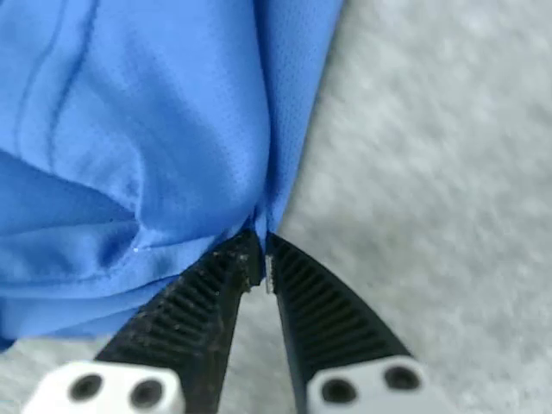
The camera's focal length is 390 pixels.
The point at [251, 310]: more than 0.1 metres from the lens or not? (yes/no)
yes
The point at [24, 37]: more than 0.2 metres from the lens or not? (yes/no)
no
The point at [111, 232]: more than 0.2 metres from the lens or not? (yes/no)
no
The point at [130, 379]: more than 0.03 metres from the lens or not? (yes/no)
yes
